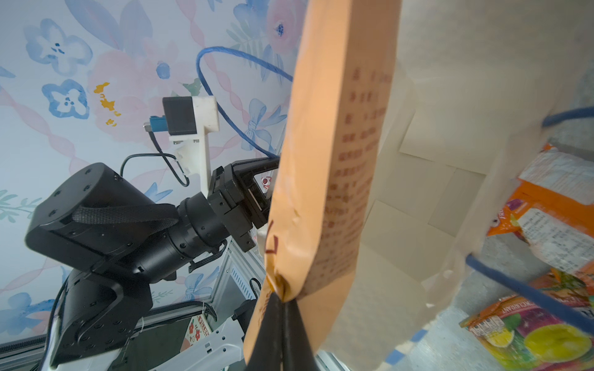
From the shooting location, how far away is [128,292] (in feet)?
0.640

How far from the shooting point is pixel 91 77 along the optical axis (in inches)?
14.56

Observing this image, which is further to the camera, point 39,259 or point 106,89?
point 39,259

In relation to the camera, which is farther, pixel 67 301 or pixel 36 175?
pixel 36 175

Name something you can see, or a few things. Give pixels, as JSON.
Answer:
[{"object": "tall orange chip packet", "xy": [334, 144]}]

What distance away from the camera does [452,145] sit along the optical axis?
13.42 inches

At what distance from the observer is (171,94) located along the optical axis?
45.9 centimetres

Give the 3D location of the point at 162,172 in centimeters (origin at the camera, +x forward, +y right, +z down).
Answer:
(50.6, -28.6, -3.1)

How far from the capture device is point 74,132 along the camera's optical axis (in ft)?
1.245

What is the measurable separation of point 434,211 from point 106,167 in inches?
17.37

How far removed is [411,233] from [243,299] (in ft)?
1.703

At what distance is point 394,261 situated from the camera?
379 mm

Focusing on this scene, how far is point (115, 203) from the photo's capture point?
6.56 inches

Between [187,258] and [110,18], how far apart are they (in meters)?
0.424

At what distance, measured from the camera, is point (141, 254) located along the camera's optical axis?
206 millimetres

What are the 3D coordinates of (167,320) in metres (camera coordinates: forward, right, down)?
(0.672, -0.364, 0.408)

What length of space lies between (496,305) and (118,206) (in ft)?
1.456

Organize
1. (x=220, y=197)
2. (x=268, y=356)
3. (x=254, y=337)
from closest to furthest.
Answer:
1. (x=268, y=356)
2. (x=254, y=337)
3. (x=220, y=197)
